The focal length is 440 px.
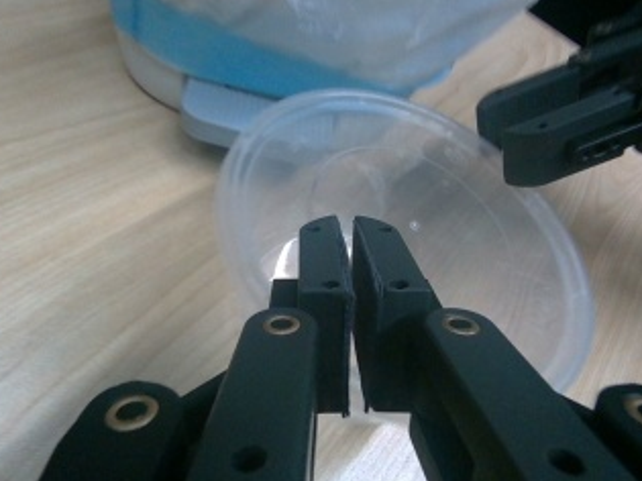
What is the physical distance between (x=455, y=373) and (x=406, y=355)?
2.0 centimetres

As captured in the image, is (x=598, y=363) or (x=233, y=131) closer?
(x=233, y=131)

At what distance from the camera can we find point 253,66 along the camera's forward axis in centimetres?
18.7

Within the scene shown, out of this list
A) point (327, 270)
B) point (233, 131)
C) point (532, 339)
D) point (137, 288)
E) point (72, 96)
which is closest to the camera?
point (327, 270)

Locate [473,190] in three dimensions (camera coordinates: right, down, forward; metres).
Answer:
(0.061, -0.020, 0.180)

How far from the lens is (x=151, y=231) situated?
0.18 meters

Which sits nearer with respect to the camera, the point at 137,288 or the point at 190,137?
the point at 137,288

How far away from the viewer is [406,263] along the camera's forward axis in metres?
0.09

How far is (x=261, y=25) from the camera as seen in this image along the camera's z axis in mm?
170

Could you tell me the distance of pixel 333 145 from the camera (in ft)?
0.55

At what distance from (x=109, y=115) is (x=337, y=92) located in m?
0.11

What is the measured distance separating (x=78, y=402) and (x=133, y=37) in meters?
0.15

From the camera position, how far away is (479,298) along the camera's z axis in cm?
17.0

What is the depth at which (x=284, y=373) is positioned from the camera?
6.1 centimetres

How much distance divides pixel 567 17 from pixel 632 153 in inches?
9.19

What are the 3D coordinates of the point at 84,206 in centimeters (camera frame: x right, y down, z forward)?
(-9.6, -1.4, 17.4)

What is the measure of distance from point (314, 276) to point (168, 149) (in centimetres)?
14.8

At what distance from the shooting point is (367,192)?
0.18 m

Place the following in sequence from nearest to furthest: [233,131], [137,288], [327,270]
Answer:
[327,270] < [137,288] < [233,131]

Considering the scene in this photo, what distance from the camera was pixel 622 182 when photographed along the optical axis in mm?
331

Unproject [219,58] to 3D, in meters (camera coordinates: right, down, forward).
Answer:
(-0.043, -0.077, 0.185)

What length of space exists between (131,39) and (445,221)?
16.0cm

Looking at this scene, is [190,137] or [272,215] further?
[190,137]
